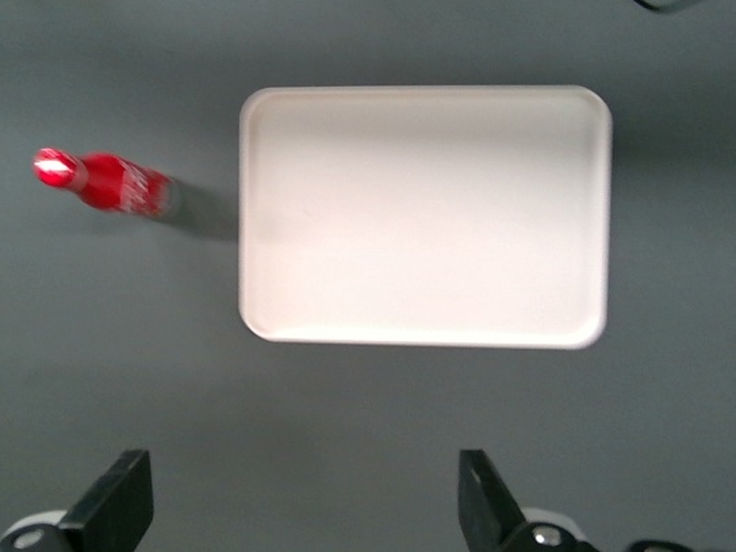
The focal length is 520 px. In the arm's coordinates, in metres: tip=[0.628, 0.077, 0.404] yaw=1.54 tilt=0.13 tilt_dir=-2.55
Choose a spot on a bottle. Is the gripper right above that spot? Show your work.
Bottle: pixel (104, 180)
Where the gripper would land: (355, 321)
Offset right in the picture ≈ -0.209 m
Offset up in the picture ≈ 0.136 m
Picture right, in the arm's axes = (cos(yaw), sin(yaw)) = (cos(1.54), sin(1.54)) = (0.031, 1.000)
Picture up, in the arm's axes = (-sin(yaw), cos(yaw)) = (-1.000, 0.031)
Move = offset right × picture right + offset up × picture up = -0.209 × (0.031, 1.000) + 0.136 × (-1.000, 0.031) = (-0.142, -0.205) m
Target = tip + move = (0.628, 0.077) + (-0.142, -0.205) = (0.486, -0.128) m
Distance to move = √((-0.142)² + (-0.205)²) = 0.249 m
Lined up (within 0.02 m)? 0.249 ≥ 0.02, so no
